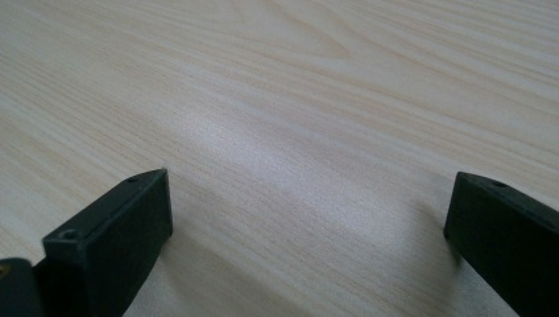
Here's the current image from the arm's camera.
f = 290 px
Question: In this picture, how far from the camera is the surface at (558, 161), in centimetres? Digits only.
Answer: 11.1

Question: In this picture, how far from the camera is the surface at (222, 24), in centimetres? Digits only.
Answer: 14.6

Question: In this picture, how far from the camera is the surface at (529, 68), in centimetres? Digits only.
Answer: 13.2

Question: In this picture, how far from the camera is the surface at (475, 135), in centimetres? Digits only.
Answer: 11.7

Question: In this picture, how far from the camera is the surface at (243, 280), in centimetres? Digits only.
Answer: 9.4

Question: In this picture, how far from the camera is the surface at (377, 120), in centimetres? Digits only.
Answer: 12.0

